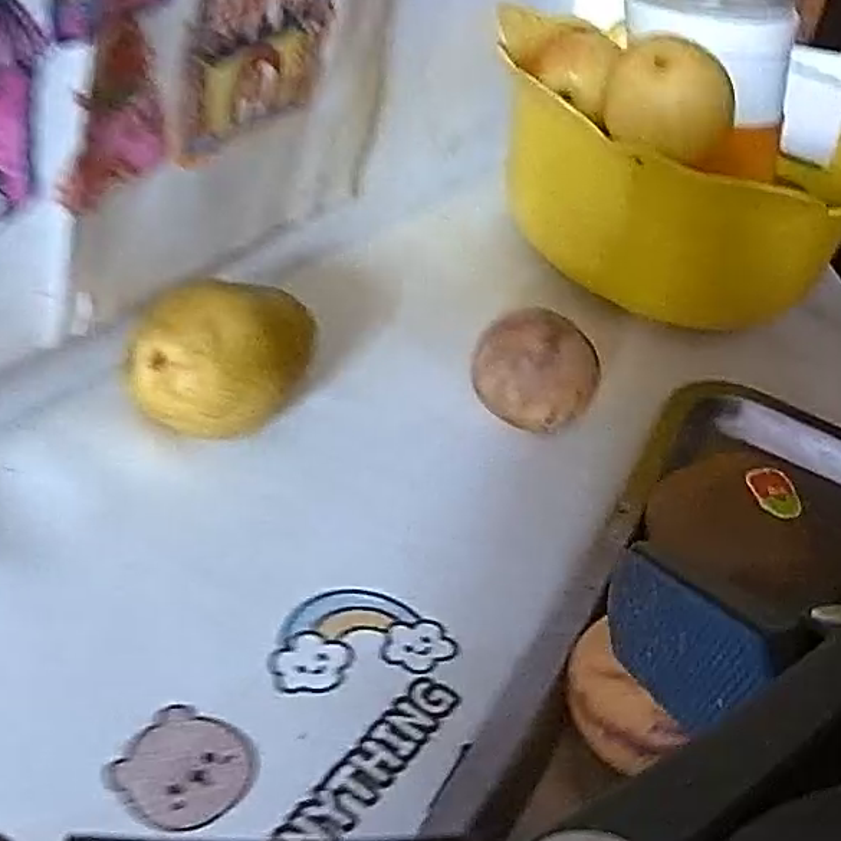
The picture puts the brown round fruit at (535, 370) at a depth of 15.4 in.
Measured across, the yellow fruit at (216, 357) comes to 2.4 in.
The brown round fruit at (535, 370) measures 1.9 in across.
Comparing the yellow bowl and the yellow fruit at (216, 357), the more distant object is the yellow bowl.
